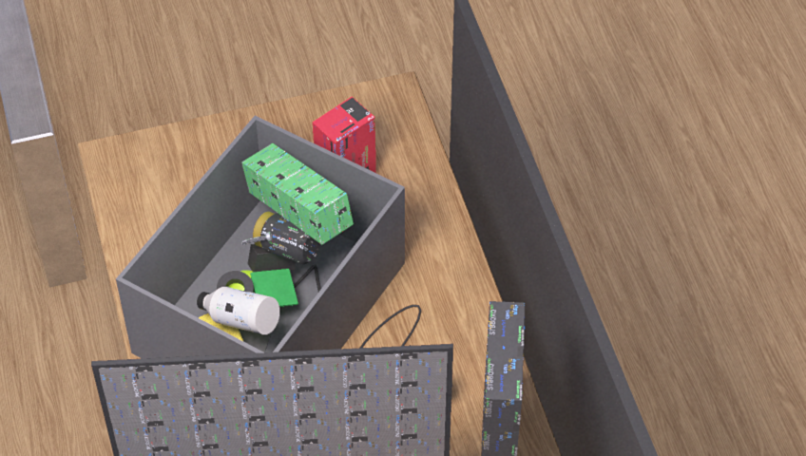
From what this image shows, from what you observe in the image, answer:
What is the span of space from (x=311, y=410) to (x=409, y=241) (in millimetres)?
588

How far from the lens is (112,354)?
4.296 m

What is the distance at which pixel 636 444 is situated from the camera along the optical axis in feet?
9.602

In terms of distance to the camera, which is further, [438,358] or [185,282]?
[185,282]

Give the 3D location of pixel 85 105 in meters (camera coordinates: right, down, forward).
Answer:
(-0.795, -0.305, 4.736)

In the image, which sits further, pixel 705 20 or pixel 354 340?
pixel 705 20

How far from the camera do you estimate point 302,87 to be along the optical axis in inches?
187.80

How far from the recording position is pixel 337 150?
3.296 m

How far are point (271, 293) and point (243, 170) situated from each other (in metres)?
0.233

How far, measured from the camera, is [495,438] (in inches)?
115.42

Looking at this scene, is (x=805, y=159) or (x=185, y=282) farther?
(x=805, y=159)

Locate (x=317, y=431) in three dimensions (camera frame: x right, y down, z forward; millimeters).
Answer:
(-130, 312, 2896)

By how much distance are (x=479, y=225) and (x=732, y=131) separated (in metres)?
1.197

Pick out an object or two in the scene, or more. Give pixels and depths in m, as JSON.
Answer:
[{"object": "tile", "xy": [275, 286], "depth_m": 3.207}, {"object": "box", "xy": [503, 379], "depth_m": 2.859}]

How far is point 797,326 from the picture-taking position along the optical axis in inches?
170.87

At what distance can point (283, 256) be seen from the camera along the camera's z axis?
10.416ft

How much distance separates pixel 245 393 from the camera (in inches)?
110.08

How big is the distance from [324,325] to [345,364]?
0.353 m
